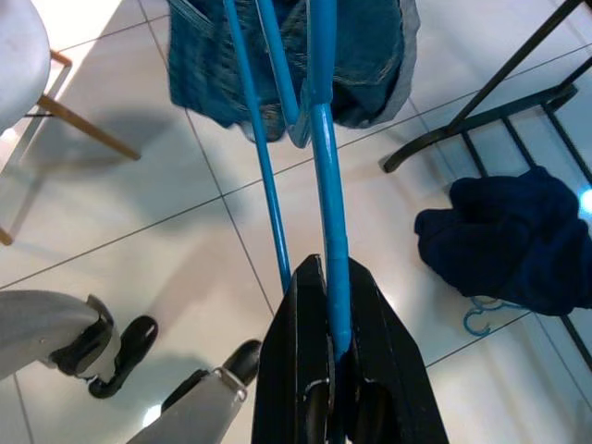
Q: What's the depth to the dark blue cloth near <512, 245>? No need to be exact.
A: 28 inches
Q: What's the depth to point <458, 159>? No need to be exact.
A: 36 inches
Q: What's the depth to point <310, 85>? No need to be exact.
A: 3 inches
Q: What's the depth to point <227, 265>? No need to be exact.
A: 33 inches
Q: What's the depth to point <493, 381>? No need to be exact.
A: 32 inches
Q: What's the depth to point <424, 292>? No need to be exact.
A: 33 inches
